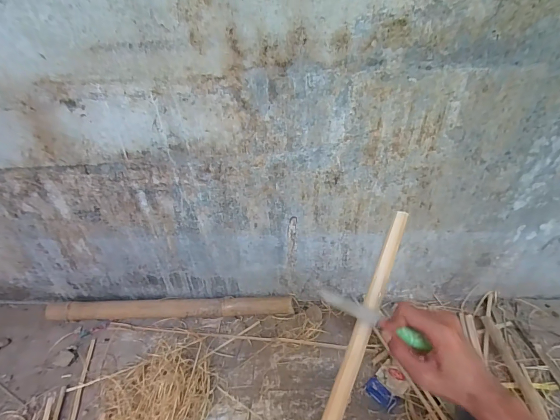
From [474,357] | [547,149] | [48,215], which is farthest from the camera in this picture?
[48,215]

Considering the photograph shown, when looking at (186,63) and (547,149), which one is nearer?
(186,63)

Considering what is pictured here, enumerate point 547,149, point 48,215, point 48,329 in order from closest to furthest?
point 547,149
point 48,215
point 48,329

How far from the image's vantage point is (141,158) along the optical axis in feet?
2.755

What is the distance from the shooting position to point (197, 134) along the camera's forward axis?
0.792 meters

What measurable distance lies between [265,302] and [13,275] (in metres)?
0.928

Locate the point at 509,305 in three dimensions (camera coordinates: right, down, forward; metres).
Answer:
(0.818, 0.340, 1.148)

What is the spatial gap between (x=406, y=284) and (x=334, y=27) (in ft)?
2.799

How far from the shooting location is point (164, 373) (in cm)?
90.8

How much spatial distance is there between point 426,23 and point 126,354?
123.6 cm

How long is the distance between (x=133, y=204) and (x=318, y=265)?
1.990ft

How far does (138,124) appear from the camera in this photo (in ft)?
2.553

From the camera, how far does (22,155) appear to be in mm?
840

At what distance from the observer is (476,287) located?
1.141 metres

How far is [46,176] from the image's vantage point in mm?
879

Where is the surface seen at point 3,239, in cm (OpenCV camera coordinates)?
(-89.0, 9.4, 103.6)

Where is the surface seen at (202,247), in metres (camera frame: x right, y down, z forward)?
(-0.248, 0.120, 1.029)

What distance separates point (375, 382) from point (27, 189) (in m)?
1.149

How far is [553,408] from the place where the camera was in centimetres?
88.8

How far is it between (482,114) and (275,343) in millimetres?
884

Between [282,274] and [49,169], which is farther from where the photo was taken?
[282,274]

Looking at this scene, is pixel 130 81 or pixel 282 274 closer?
pixel 130 81

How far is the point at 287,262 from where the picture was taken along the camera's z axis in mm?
1064
